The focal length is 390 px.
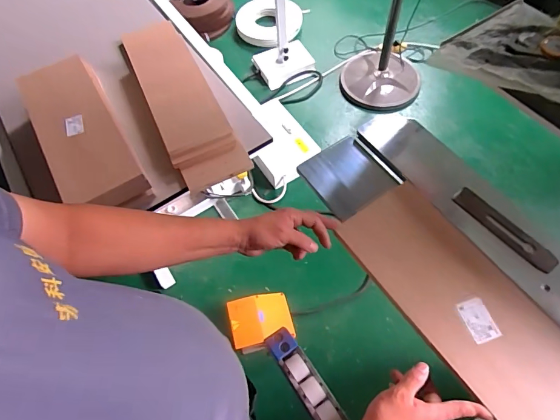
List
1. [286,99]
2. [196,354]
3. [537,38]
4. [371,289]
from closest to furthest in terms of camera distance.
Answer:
1. [196,354]
2. [537,38]
3. [371,289]
4. [286,99]

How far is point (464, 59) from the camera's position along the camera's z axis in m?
0.618

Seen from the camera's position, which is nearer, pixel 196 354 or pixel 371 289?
pixel 196 354

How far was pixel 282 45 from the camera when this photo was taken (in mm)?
2044

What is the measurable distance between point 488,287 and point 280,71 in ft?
5.783

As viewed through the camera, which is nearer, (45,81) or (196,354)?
(196,354)

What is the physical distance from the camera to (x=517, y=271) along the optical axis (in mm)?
601

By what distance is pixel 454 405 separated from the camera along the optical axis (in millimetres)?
512

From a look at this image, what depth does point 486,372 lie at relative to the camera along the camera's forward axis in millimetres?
535

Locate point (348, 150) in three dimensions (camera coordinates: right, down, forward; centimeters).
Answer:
(13.4, -11.6, 75.5)

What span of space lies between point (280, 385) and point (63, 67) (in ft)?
4.127

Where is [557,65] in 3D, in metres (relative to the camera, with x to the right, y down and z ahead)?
(0.428, -0.223, 0.595)

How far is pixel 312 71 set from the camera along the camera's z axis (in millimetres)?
2108

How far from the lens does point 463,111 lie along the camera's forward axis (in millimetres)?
1955

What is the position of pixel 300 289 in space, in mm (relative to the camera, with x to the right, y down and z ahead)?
(84, 328, 1595)

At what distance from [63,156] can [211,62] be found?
1.718 feet

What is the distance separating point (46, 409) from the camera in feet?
0.758

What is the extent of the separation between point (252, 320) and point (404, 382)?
949mm

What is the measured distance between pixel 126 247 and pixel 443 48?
0.590 meters

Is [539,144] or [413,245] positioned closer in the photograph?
[413,245]

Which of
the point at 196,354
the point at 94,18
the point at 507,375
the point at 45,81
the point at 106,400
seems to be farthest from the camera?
the point at 94,18

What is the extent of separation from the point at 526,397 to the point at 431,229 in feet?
0.873

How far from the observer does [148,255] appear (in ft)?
1.666
